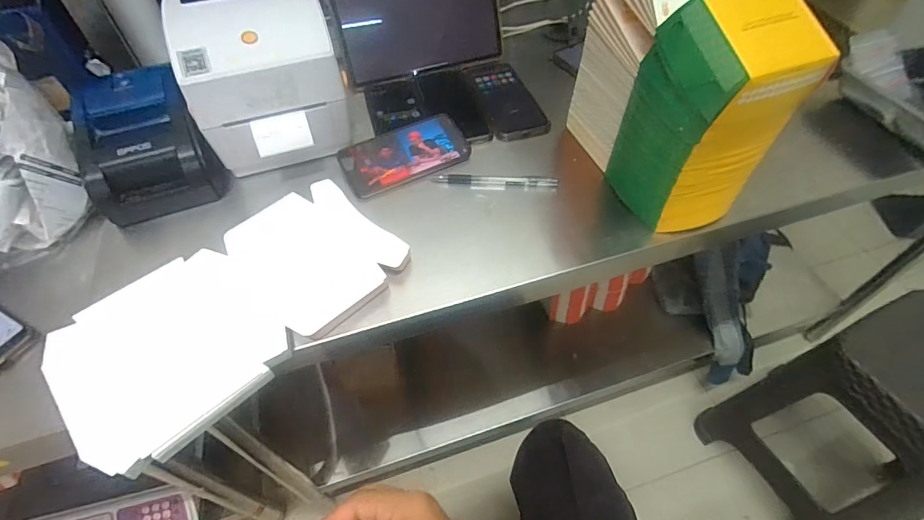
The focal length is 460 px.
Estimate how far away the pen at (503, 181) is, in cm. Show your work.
Edge pixels: (433, 179), (558, 183)
Physical span parallel to the image plane ≈ 15.7 cm
Span in pixels = √((558 - 433)² + (183 - 179)²) = 125 px
Depth = focal length · physical span / span in pixels = 460 · 15.7 / 125 = 57.8 cm
